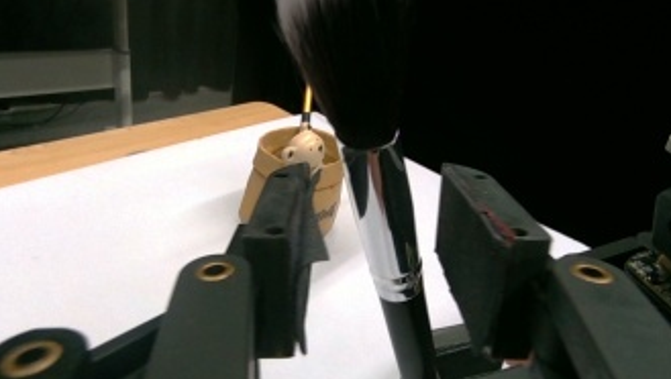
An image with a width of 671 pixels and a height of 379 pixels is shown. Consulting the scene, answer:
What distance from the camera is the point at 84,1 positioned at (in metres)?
1.49

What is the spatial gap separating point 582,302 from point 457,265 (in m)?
0.03

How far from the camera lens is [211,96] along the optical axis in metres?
2.21

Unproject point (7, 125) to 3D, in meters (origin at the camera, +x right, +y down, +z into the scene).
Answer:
(-1.322, -0.259, 1.746)

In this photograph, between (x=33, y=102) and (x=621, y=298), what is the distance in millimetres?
2251

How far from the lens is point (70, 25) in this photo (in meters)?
1.49

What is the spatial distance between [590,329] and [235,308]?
48 mm

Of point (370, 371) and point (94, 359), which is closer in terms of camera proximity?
point (94, 359)

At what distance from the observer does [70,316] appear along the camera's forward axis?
26.4cm

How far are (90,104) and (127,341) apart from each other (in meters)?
2.27

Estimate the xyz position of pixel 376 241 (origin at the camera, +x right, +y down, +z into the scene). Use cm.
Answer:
(0.9, 1.1, 9.7)

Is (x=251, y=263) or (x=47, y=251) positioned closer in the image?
(x=251, y=263)

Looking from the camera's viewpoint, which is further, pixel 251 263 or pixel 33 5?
pixel 33 5

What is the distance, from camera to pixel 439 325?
31.8cm

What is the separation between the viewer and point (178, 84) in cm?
204.2

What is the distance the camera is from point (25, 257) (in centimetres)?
29.5

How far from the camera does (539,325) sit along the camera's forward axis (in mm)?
76
